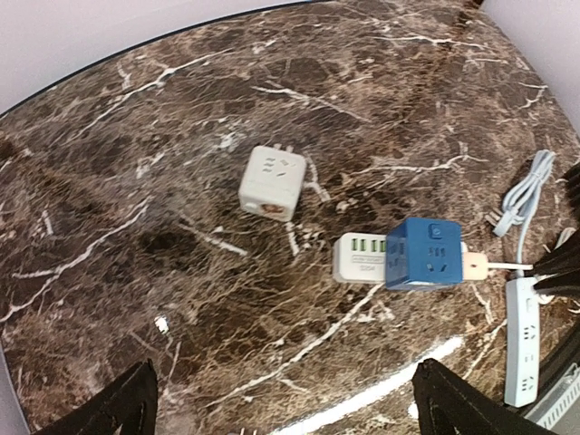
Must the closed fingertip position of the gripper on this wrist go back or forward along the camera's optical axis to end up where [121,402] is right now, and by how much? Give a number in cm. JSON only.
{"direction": "back", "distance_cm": 2.4}

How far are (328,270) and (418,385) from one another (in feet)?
0.812

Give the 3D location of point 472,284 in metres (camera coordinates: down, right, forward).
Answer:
(0.083, 0.243, 0.340)

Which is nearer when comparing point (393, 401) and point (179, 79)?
point (393, 401)

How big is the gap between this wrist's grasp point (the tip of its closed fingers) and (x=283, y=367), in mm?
234

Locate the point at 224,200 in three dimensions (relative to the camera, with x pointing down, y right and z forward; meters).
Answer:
(-0.020, -0.066, 0.352)

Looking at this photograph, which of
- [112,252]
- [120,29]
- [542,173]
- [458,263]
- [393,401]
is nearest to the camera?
[458,263]

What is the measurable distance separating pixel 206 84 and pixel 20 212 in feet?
1.069

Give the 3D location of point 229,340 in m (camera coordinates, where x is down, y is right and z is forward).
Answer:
(0.128, -0.055, 0.308)

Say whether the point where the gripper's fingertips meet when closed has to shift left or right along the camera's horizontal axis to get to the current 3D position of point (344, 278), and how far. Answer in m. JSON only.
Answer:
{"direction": "right", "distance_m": 0.061}

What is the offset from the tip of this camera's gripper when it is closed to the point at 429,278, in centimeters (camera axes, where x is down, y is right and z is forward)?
(-0.2, 12.5, 15.4)

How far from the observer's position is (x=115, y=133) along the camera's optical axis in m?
0.372

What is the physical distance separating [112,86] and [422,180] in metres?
0.467

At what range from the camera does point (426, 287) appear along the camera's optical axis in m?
0.288

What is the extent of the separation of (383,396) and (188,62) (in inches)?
20.34

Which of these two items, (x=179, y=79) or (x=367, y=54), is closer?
(x=179, y=79)

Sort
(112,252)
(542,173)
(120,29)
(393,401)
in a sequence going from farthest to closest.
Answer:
(120,29)
(542,173)
(112,252)
(393,401)

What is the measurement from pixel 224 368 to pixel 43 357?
0.236 m

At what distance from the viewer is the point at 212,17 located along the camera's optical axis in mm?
461

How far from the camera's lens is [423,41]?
466 mm

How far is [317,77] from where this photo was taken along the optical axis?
0.415m

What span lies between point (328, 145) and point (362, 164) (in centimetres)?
4.9

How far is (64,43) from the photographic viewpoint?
363 millimetres

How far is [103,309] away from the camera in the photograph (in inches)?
12.05

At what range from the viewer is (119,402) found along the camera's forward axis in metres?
0.067

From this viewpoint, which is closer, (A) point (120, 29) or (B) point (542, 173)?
(B) point (542, 173)

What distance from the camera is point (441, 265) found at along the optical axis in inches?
9.82
